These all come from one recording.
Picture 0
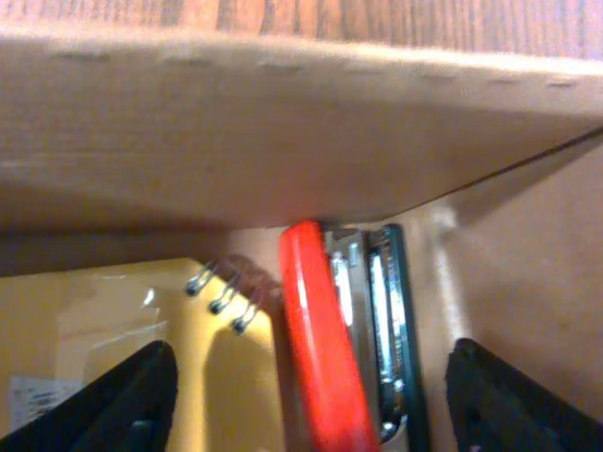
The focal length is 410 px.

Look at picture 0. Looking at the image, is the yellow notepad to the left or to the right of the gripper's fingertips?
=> Left.
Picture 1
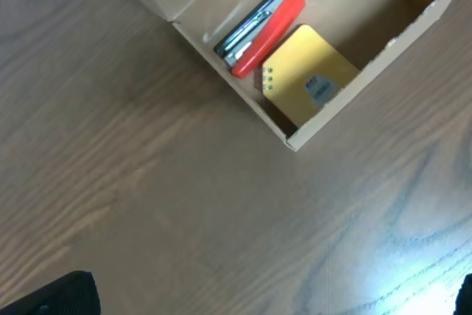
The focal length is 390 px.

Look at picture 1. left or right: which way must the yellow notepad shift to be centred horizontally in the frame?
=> Left.
